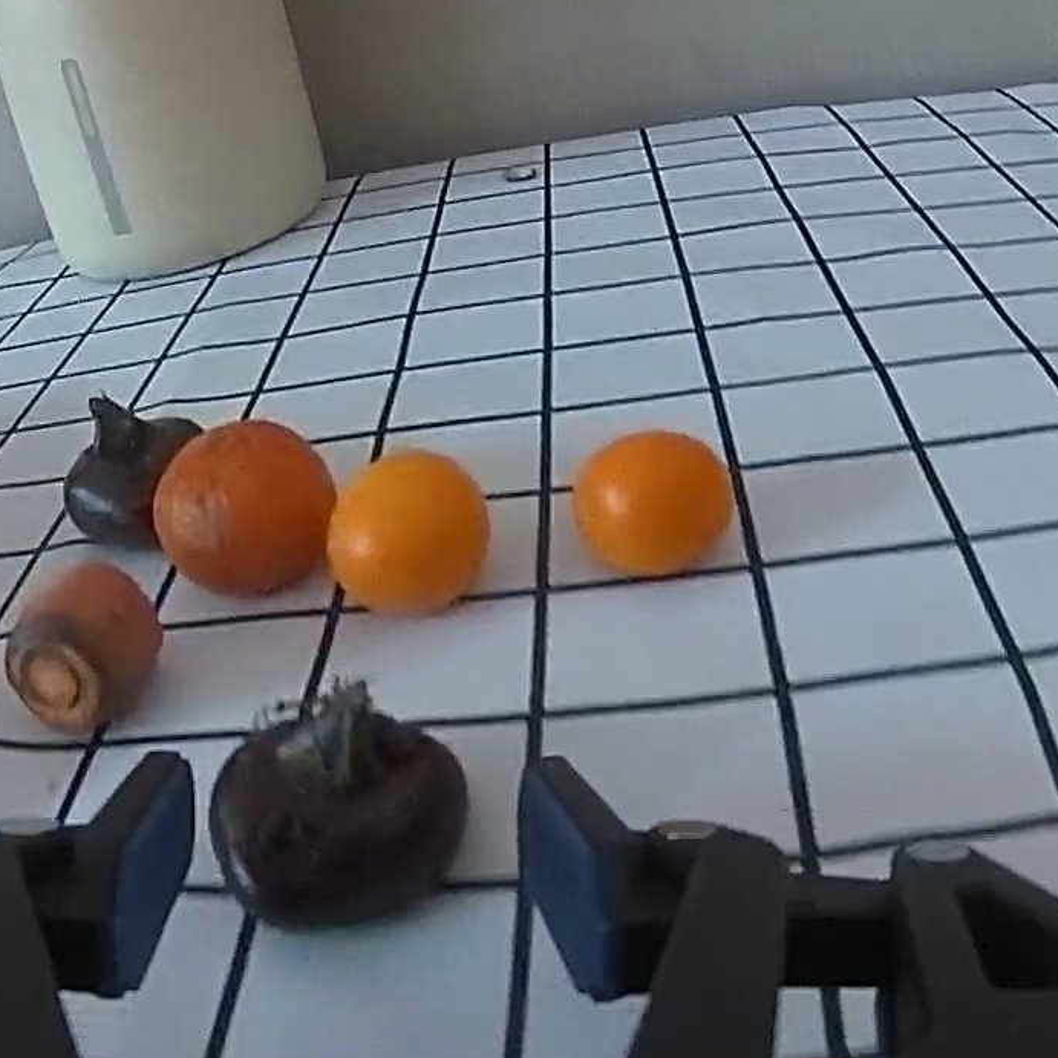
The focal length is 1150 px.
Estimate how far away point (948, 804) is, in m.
0.169
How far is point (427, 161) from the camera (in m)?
0.566
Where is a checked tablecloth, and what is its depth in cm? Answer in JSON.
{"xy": [995, 421], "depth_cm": 25.5}
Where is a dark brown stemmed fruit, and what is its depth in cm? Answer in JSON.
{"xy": [336, 847], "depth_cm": 17.5}
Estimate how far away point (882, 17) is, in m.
0.487
